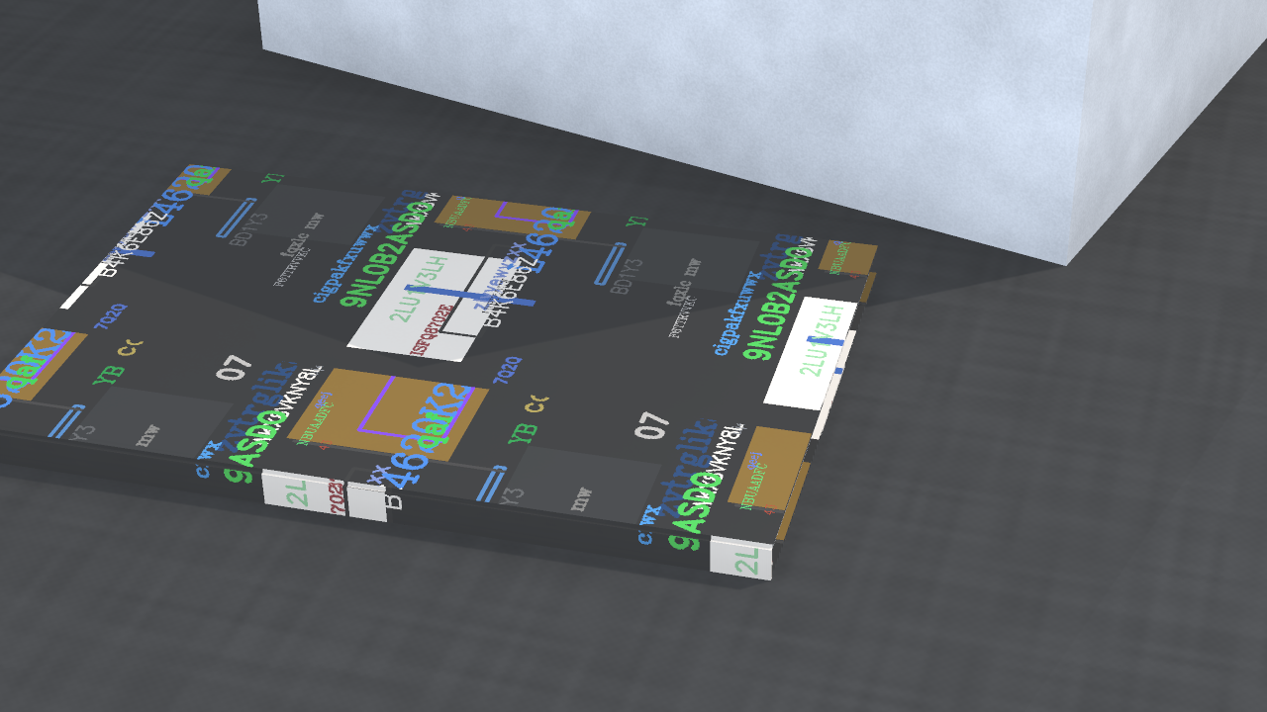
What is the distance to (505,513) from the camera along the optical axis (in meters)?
0.56

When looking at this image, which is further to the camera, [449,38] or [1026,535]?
[449,38]

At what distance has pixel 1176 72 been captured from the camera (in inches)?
28.44

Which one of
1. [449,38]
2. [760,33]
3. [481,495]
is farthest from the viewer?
[449,38]

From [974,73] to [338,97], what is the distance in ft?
0.75

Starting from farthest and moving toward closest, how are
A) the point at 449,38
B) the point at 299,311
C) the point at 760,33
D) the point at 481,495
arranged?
1. the point at 449,38
2. the point at 760,33
3. the point at 299,311
4. the point at 481,495

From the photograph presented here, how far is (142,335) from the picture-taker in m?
0.63

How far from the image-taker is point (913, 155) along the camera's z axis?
2.257 feet

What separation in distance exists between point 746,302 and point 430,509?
12.2cm

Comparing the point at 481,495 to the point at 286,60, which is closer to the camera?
the point at 481,495

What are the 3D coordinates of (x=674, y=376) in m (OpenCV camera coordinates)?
(0.011, 0.005, 0.613)

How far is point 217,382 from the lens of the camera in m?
0.61

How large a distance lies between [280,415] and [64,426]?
0.06 meters

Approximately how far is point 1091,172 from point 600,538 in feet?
0.67

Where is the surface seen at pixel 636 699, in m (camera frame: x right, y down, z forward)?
(0.001, 0.077, 0.520)

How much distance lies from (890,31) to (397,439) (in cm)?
19.5

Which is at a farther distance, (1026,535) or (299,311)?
(299,311)

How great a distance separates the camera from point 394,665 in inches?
20.89

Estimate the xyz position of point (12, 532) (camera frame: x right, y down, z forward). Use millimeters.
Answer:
(-154, 44, 575)

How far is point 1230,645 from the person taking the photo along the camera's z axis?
0.53 meters

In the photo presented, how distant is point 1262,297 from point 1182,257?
2.9cm

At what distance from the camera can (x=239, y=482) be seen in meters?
0.58

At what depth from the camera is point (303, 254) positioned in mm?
669
